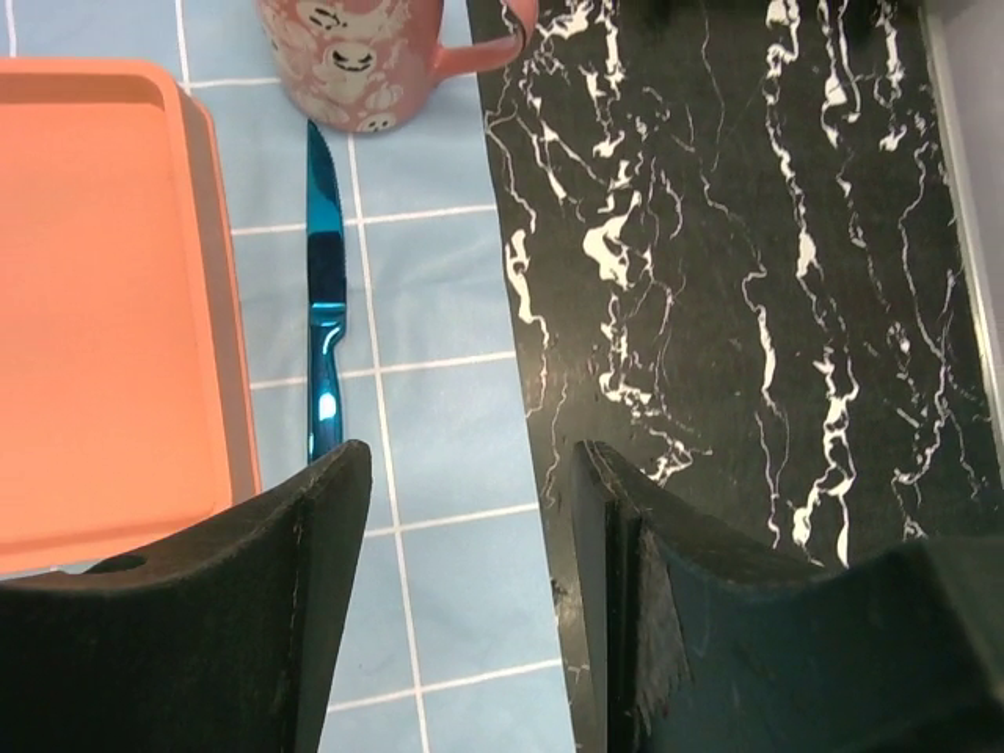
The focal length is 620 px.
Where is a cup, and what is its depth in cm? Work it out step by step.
Position in the image: (361, 63)
Edge pixels: (276, 66), (501, 66)
Size in pixels = 501 - 276 = 225 px
Actual size ≈ 10.8 cm
Depth = focal length · actual size / size in pixels = 620 · 10.8 / 225 = 29.8 cm
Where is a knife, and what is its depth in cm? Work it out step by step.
Position in the image: (325, 228)
Edge pixels: (308, 291), (346, 291)
Size in pixels = 346 - 308 = 38 px
Actual size ≈ 1.9 cm
Depth = focal length · actual size / size in pixels = 620 · 1.9 / 38 = 31.0 cm
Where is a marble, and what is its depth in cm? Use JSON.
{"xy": [738, 278], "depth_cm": 36.3}
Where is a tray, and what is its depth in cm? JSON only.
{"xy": [127, 430], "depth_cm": 29.2}
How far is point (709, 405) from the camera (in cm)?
35.2
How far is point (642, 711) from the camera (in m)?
0.085
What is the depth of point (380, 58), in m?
0.272
